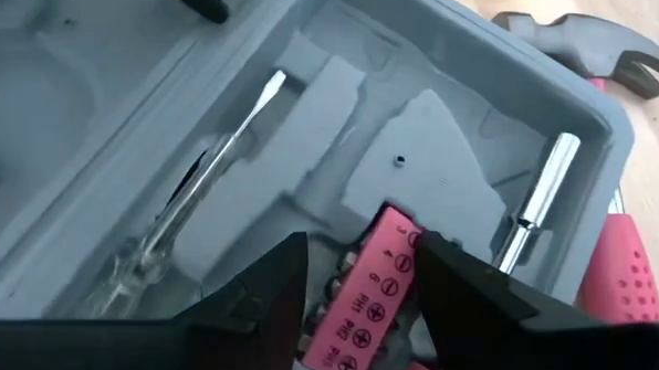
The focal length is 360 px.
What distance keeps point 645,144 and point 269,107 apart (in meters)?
0.136

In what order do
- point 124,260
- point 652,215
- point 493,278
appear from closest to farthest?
point 493,278
point 124,260
point 652,215

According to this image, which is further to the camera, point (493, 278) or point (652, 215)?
point (652, 215)

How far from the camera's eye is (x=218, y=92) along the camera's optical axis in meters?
0.110

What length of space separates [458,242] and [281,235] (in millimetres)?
54

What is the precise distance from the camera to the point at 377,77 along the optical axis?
0.124 metres

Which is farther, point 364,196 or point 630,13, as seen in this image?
point 630,13

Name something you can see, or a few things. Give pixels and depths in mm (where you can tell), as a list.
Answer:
- pink bit holder [370,298]
- hammer [595,39]: 137 mm
- clear-handled screwdriver [197,193]
- chrome socket extension [532,204]

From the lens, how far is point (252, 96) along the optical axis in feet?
0.389

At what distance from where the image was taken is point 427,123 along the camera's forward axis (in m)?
0.118

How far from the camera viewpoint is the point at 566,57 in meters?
0.134

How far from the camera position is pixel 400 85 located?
0.124 meters

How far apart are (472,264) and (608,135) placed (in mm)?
84

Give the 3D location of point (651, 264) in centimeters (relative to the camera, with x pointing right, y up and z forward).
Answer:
(10.9, -2.7, 12.1)

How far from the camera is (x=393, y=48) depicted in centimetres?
12.7

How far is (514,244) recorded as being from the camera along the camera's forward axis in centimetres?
11.4

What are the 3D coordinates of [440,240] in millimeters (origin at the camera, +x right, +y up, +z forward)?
(30, -15, 97)
